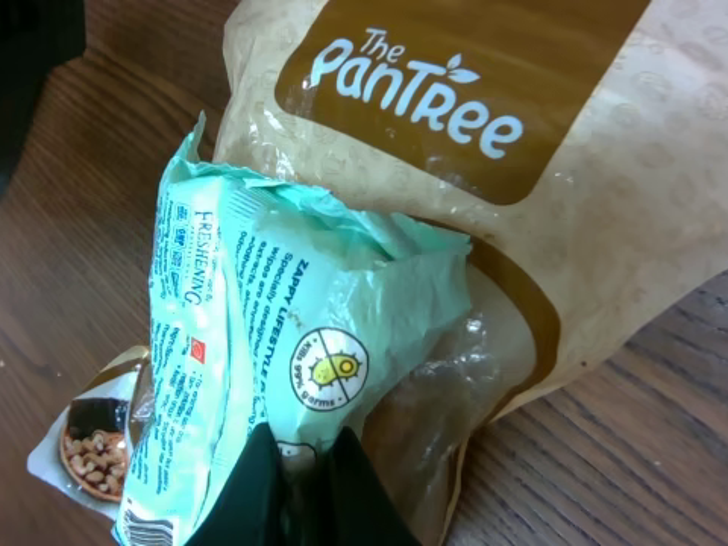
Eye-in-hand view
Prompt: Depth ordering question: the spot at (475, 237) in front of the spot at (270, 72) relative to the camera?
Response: Yes.

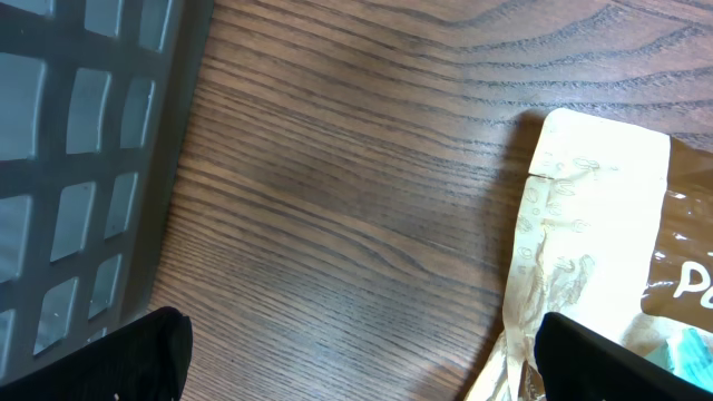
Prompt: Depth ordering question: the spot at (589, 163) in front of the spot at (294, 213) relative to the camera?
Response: Yes.

